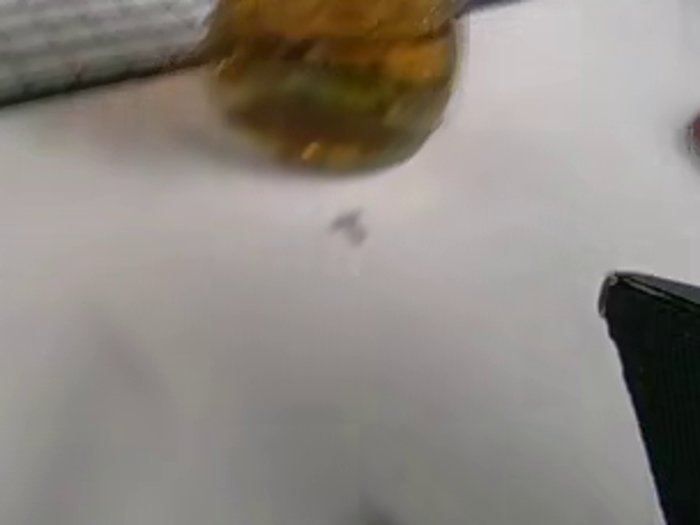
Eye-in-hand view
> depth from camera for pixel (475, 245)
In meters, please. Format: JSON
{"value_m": 0.179}
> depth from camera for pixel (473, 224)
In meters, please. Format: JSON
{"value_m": 0.183}
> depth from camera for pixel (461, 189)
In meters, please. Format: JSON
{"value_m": 0.191}
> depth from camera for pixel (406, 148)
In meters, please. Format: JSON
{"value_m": 0.195}
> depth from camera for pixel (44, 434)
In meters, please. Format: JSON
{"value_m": 0.128}
